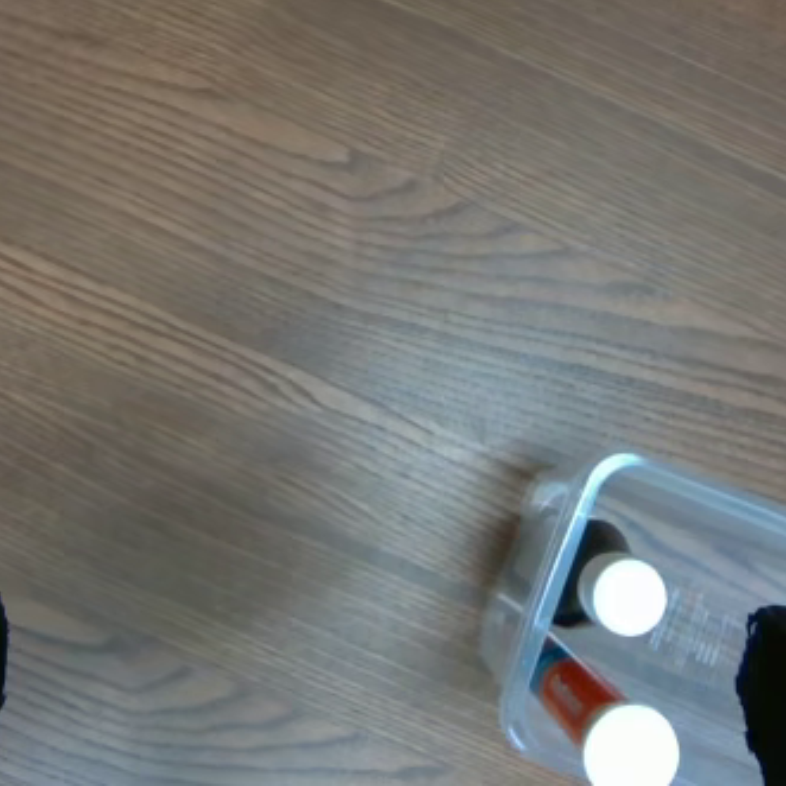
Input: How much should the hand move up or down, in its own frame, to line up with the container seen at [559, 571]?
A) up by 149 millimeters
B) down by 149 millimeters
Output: B
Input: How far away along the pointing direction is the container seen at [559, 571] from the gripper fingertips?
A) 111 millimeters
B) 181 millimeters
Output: B
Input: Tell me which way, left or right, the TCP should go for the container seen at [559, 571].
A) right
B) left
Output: A
